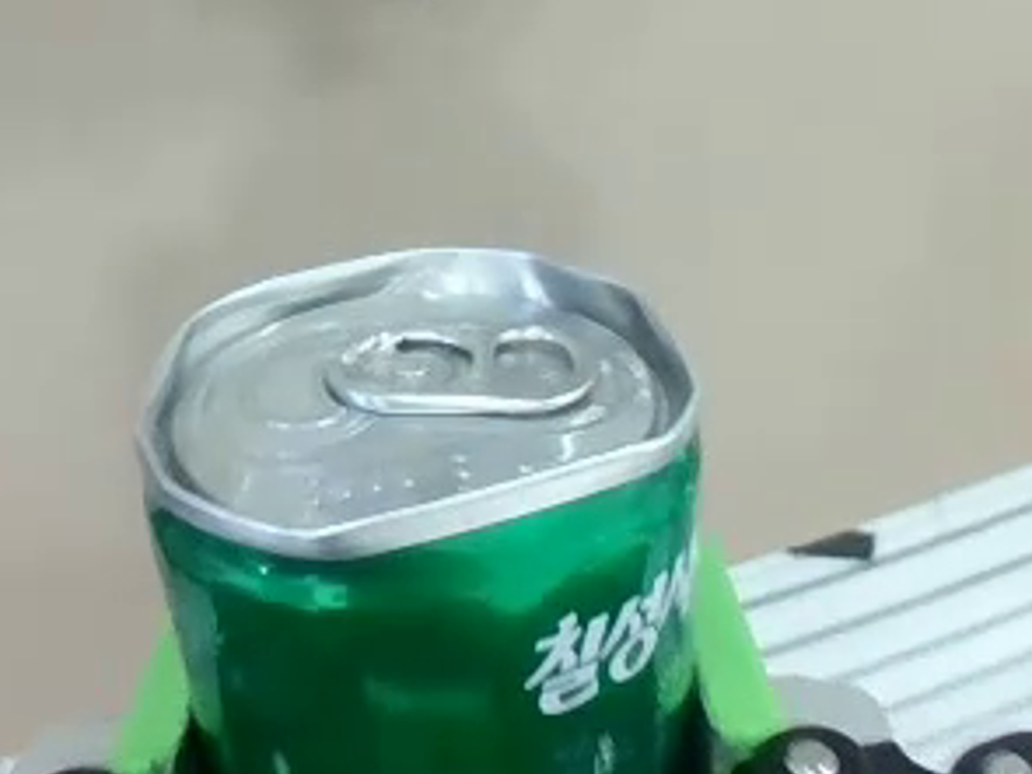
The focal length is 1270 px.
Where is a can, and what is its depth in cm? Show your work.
Pixel: (425, 460)
Edge pixels: (188, 664), (684, 636)
Size in pixels = √((684 - 188)² + (664 - 636)²) = 497 px
Actual size ≈ 4.7 cm
Depth = focal length × actual size / size in pixels = 1270 × 4.7 / 497 = 12.0 cm
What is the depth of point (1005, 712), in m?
0.633
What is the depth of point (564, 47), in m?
0.423
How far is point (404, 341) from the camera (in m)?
0.123
